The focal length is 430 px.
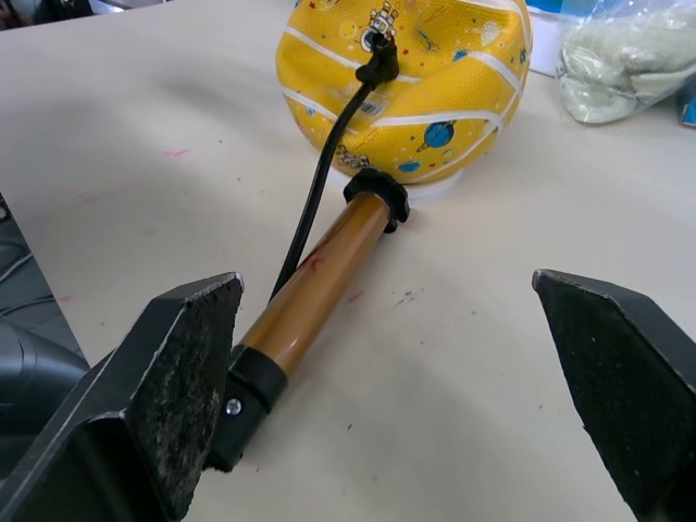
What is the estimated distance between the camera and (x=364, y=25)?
0.305 meters

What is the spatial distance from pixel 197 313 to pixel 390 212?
0.209 metres

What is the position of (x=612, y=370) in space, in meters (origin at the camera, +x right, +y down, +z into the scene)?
(0.046, 0.020, 0.073)

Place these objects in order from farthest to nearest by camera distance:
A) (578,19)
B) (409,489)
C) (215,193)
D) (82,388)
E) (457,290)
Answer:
(578,19) → (215,193) → (457,290) → (409,489) → (82,388)

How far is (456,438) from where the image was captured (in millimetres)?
185

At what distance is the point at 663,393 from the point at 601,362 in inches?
0.58

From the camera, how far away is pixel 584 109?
0.412 metres

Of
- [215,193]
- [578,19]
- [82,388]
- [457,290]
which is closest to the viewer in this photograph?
[82,388]

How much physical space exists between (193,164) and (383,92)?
16.8 cm

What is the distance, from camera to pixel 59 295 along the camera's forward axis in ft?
0.825

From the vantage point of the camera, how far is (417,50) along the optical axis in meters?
0.294

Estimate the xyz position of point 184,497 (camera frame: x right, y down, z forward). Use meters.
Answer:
(-0.026, 0.039, 0.069)

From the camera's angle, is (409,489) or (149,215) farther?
(149,215)

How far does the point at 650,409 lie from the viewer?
2.55 inches

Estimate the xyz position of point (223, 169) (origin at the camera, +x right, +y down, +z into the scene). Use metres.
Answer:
(-0.100, -0.070, 0.347)

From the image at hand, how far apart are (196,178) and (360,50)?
0.158 metres

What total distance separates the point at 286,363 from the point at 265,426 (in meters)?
0.033

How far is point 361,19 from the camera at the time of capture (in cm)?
30.5

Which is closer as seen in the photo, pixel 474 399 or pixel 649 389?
pixel 649 389

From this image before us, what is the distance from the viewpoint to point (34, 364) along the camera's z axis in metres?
0.399

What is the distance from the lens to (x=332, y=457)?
18.2cm

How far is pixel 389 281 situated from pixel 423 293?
0.070ft
